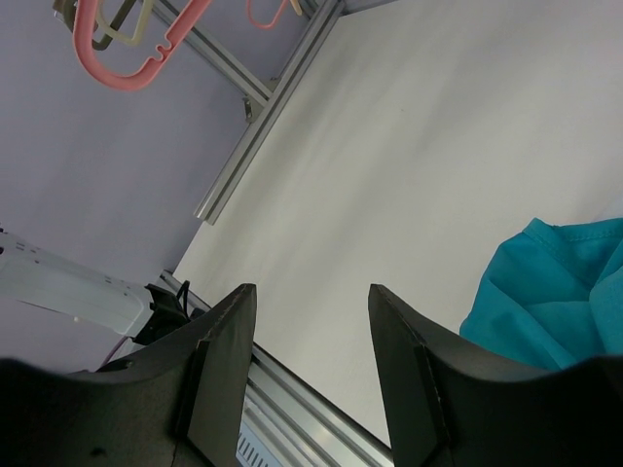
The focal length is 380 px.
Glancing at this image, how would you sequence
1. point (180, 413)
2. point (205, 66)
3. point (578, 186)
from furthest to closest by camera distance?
point (205, 66)
point (578, 186)
point (180, 413)

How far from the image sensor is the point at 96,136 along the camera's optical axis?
2.374ft

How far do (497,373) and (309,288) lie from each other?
525 mm

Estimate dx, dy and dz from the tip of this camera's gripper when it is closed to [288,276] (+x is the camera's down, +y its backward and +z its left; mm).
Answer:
(42, -454, 41)

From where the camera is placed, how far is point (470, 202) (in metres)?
0.459

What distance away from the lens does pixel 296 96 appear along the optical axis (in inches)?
33.43

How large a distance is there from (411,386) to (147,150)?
2.698 feet

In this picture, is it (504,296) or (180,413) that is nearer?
(180,413)

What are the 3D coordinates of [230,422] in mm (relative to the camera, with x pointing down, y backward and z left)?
(48, -99, 22)

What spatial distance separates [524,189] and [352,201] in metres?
0.241

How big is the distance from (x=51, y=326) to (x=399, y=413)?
2.922ft

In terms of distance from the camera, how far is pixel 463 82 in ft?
1.813

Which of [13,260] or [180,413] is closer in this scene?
[180,413]

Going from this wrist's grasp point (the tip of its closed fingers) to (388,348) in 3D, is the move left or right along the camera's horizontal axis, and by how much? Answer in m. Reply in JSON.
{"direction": "right", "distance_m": 0.022}

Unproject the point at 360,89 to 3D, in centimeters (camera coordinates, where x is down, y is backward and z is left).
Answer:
(-27.8, -70.9, -8.4)

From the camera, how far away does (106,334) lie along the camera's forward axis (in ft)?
2.752

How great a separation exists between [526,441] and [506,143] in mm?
490

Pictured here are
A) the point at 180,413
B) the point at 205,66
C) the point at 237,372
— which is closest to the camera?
the point at 180,413

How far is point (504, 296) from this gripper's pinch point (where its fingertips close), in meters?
0.133

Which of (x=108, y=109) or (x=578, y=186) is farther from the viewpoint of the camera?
(x=108, y=109)

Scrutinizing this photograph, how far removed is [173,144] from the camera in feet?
2.669

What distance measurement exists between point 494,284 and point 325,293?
327mm

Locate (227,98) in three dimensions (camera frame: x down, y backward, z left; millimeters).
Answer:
(-312, -851, 198)

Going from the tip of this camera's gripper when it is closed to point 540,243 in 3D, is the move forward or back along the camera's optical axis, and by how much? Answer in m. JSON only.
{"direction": "forward", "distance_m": 0.115}

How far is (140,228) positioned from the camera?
82.3 cm

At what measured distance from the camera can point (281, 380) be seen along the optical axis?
51.2 centimetres

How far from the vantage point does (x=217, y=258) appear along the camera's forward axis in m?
0.758
